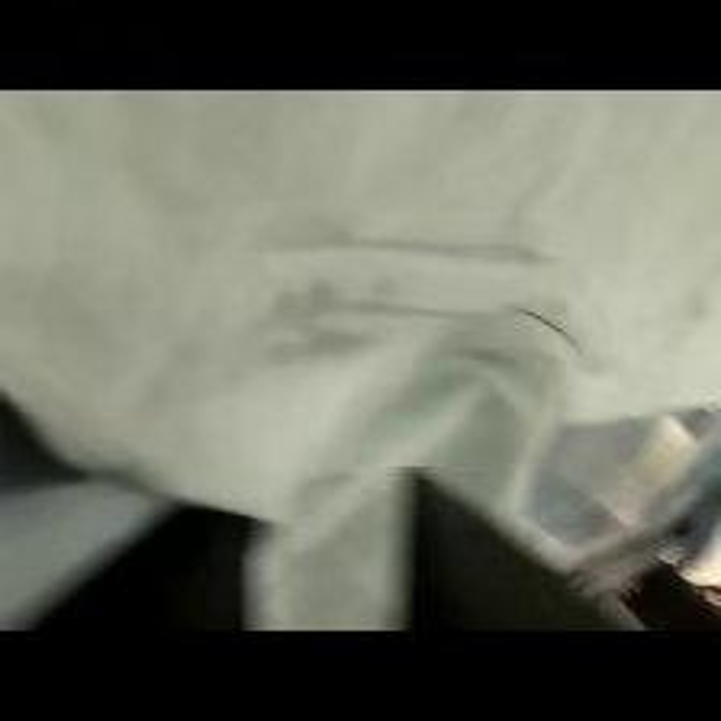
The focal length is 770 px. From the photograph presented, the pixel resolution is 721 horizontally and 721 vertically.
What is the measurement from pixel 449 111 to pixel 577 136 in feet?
0.165

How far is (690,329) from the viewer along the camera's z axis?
34.7cm

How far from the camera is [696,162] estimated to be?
23.6cm

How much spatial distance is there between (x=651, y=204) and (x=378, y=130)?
0.130 metres

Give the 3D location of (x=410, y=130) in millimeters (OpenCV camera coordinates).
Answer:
(14, -47, 149)

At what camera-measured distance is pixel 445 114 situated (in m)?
0.152

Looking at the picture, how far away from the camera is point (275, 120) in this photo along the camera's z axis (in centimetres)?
12.8

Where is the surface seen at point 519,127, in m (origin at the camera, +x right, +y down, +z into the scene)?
(0.040, -0.054, 0.169)

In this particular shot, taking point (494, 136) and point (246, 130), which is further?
point (494, 136)

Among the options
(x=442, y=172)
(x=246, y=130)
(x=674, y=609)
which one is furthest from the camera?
(x=674, y=609)

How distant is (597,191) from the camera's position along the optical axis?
0.693ft

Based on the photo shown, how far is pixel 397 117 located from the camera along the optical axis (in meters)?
0.144

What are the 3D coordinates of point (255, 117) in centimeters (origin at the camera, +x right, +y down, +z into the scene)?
(-1.3, -4.2, 12.5)

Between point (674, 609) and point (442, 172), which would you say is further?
point (674, 609)

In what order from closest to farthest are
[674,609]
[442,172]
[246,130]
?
[246,130] < [442,172] < [674,609]

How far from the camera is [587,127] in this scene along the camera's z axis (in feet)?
0.609

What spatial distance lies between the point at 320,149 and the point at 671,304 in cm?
22.2

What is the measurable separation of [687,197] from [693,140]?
0.029m

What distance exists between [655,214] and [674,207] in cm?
1.0

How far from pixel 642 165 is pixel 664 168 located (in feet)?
0.047

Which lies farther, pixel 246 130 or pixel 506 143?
pixel 506 143

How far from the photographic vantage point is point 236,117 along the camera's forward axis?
12.3cm

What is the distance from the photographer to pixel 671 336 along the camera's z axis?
337mm
